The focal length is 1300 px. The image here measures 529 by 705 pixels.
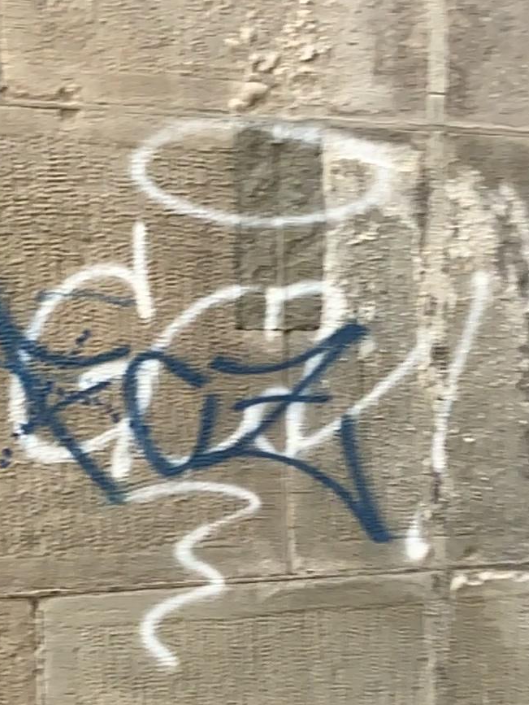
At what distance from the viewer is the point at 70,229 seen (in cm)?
242

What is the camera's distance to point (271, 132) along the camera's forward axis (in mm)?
2576

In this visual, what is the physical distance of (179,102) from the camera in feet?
8.26

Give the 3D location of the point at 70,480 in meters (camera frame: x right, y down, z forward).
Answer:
(-0.36, 0.24, 2.39)

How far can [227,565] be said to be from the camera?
249cm

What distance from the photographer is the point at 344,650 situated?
2574 mm

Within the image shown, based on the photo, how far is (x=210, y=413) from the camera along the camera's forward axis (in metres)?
2.50

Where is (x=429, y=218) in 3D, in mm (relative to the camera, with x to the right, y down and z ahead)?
(333, -269, 2700)

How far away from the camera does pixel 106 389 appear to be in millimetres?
2424

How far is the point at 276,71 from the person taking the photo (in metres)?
2.59

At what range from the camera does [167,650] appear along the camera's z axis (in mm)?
2438
